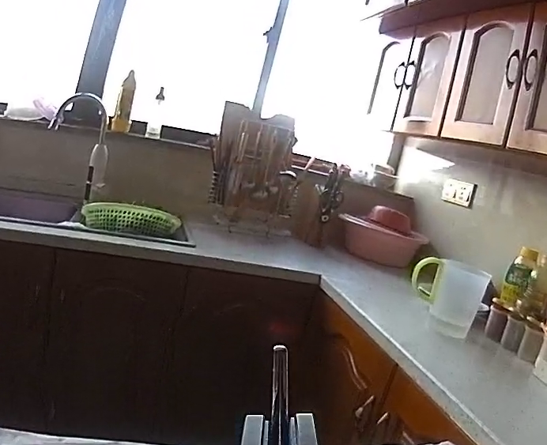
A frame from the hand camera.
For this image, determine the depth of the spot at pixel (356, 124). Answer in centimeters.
About 198.3 cm

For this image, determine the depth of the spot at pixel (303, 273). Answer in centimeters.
About 132.7 cm

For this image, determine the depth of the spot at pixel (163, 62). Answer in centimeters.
About 181.8 cm

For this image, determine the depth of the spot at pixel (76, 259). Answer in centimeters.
About 116.3 cm

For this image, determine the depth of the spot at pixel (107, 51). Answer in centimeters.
About 174.4 cm

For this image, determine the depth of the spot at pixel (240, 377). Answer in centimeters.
About 134.6 cm

